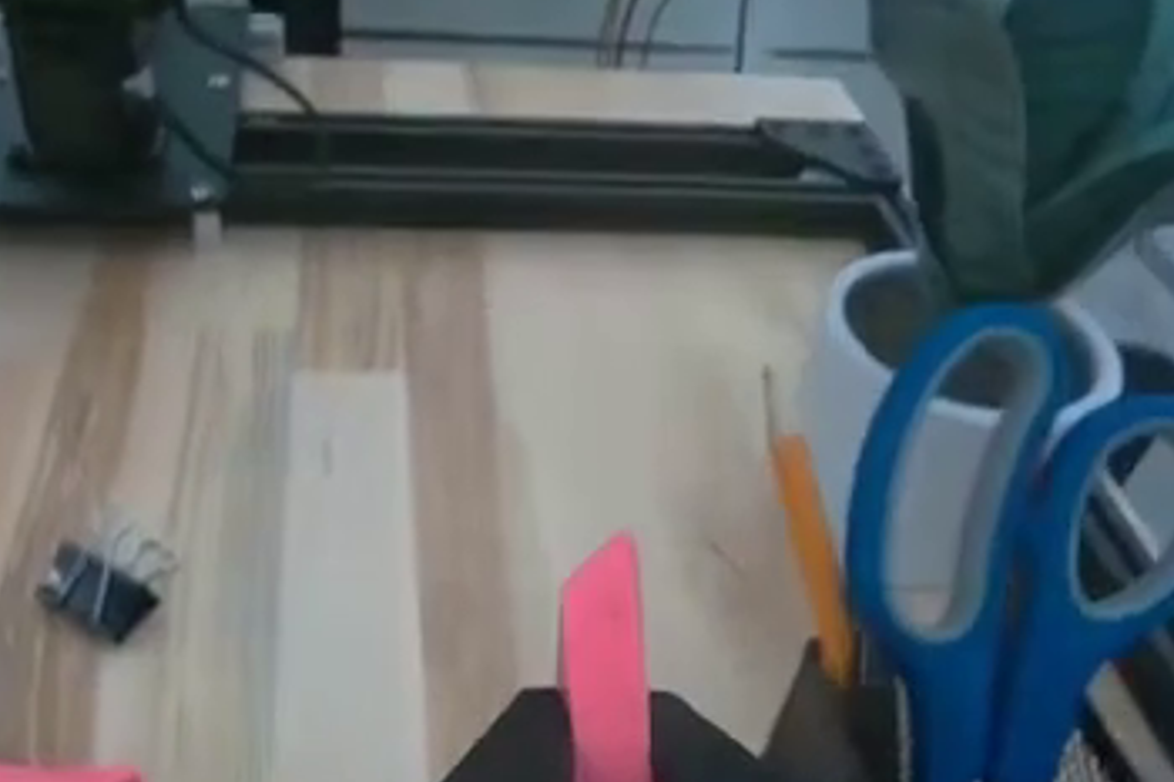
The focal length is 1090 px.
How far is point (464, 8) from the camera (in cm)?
274.4
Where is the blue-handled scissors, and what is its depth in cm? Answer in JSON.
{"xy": [1001, 666], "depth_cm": 20.8}
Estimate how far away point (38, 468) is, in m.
0.376
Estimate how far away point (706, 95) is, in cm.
60.9
